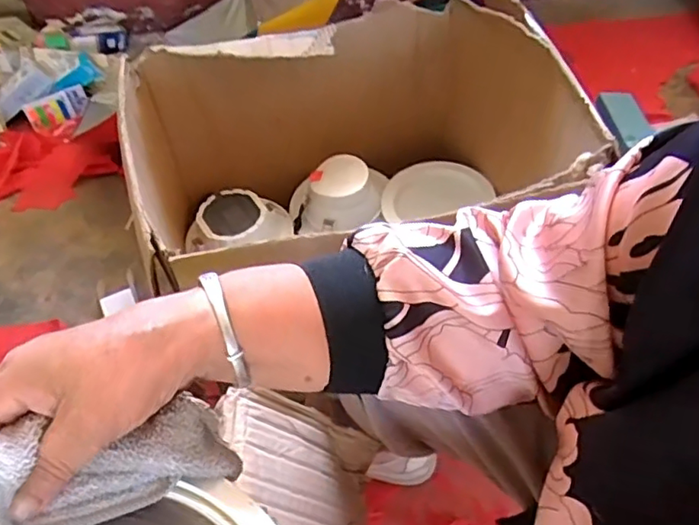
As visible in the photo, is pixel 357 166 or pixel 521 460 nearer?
pixel 521 460

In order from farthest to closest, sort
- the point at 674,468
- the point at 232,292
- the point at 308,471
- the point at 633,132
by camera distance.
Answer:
the point at 633,132 > the point at 308,471 > the point at 232,292 > the point at 674,468

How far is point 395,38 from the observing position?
2.976 ft

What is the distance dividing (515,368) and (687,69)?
4.154 ft

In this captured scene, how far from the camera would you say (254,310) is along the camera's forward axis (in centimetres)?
29.4

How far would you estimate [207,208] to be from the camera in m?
0.967

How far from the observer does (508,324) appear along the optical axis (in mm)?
317

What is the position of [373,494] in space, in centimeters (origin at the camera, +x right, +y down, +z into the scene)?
(3.1, 30.5, 77.1)

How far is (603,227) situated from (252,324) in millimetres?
172

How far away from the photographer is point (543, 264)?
300mm

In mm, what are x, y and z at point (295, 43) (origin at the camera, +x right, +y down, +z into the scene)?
(-84, -338, 907)

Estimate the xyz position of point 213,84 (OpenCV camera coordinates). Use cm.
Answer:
(-21.6, -28.3, 92.8)

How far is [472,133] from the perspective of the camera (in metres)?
1.044

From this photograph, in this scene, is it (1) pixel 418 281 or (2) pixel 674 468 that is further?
(1) pixel 418 281

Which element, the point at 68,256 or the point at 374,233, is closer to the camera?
the point at 374,233

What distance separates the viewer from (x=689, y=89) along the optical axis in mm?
1274

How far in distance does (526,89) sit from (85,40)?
1160mm

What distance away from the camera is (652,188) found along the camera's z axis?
0.782ft

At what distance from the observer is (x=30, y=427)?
0.852ft

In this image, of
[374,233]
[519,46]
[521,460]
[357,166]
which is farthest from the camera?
[357,166]

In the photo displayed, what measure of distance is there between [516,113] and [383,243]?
739 mm

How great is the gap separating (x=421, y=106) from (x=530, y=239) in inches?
29.16

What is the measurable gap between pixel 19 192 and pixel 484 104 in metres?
0.929
